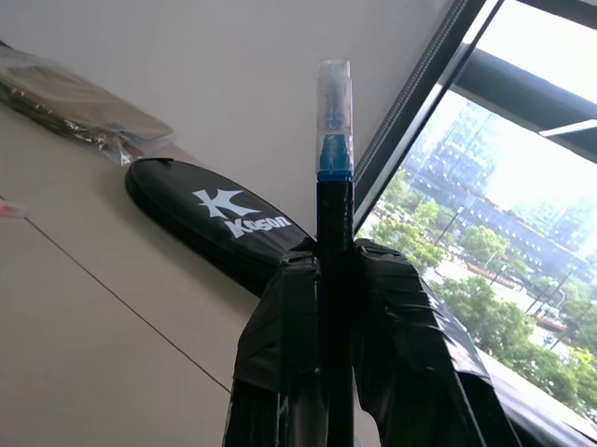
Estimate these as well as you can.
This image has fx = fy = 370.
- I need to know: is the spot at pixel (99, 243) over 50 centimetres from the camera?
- no
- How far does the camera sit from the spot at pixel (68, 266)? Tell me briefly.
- That's 25.2 centimetres.
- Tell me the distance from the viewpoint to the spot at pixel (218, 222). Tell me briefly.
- It's 36.5 centimetres away.
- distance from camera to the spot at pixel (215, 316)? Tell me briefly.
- 28.6 centimetres.
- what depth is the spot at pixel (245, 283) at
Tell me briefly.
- 34.4 centimetres, roughly.
